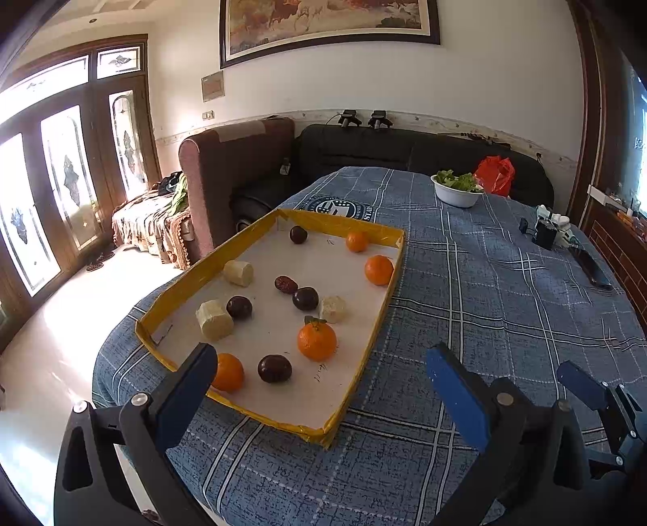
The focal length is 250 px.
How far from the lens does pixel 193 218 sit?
4.560ft

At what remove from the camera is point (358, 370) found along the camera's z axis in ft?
0.582

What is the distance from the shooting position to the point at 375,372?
22.1 centimetres

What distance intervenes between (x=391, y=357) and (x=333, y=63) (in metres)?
2.011

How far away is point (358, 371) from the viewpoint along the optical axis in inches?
6.96

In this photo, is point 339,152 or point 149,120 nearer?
point 339,152

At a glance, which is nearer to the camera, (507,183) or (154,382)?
(154,382)

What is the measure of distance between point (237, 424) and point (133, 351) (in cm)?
15.9

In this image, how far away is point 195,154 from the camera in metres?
1.098

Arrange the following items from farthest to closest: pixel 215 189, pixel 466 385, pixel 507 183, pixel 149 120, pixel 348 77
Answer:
pixel 149 120 → pixel 348 77 → pixel 215 189 → pixel 507 183 → pixel 466 385

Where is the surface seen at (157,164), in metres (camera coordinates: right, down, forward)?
(-2.210, -1.444, 2.553)

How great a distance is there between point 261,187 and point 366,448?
1472 millimetres

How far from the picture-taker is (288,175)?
5.178 feet

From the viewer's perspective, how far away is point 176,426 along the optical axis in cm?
6.3

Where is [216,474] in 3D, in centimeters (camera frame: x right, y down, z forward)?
(-8.1, 15.3, 12.9)

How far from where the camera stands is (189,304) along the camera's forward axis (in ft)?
0.921

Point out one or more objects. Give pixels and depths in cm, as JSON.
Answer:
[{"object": "blue plaid tablecloth", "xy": [485, 291], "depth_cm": 30.4}]

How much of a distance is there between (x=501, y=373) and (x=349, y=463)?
0.599 ft
